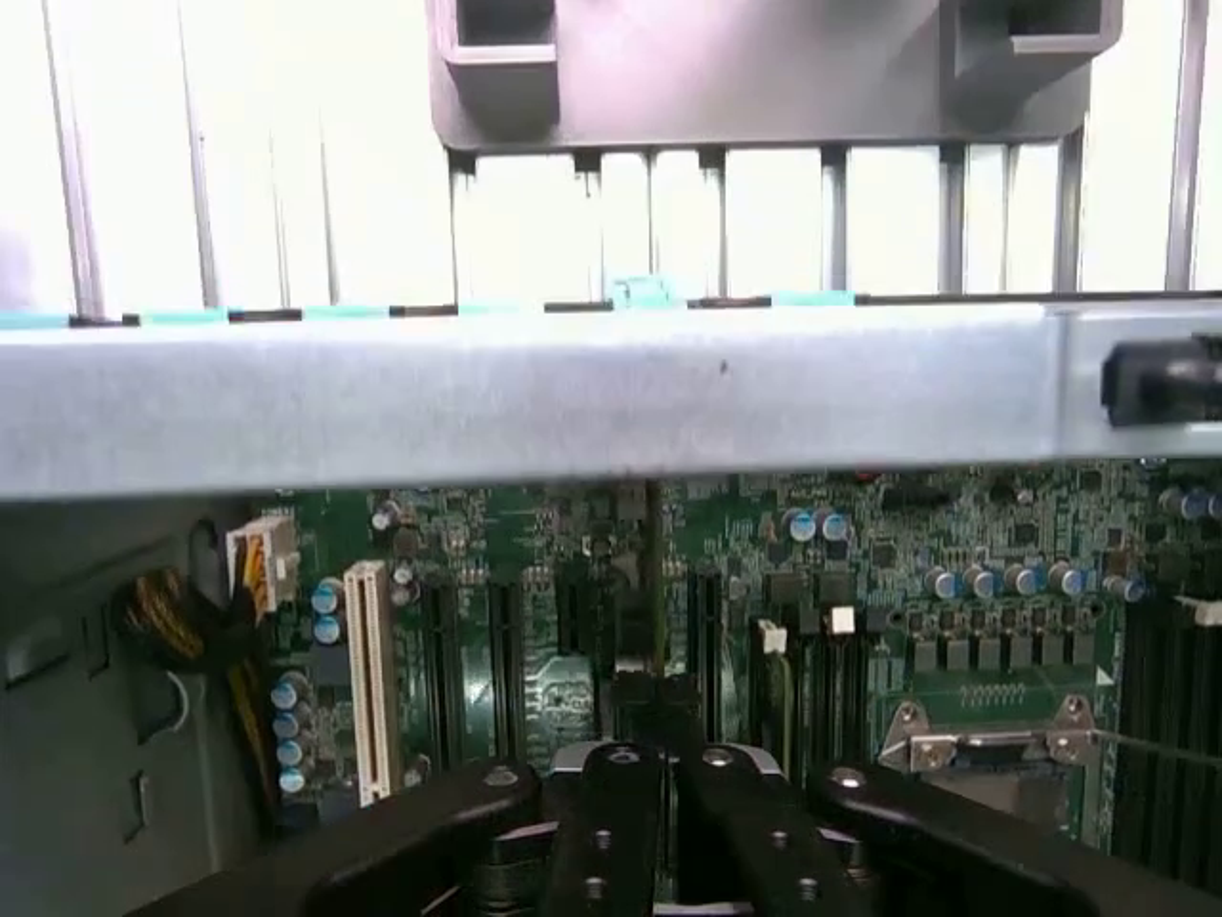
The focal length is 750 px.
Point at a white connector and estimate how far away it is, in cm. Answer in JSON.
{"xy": [270, 535], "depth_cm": 21.0}
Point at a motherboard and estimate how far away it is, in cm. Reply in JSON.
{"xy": [923, 621], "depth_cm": 24.2}
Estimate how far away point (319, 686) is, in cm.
23.6
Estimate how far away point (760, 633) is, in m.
0.229
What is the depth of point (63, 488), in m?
0.077
